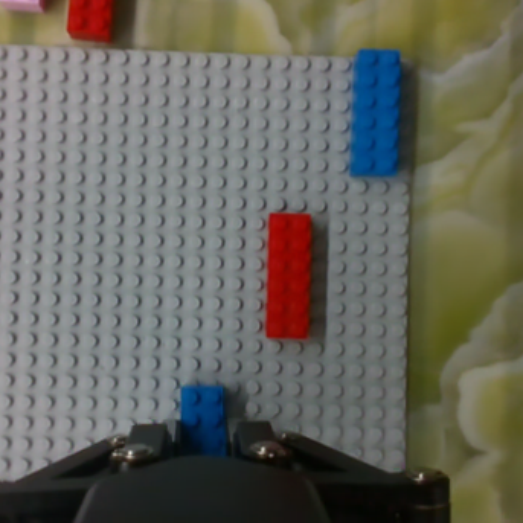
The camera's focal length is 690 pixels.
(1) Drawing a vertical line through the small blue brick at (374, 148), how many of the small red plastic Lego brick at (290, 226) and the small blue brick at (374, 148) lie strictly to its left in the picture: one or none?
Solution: One.
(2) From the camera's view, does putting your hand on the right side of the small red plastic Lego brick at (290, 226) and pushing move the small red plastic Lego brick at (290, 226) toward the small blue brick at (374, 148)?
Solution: No.
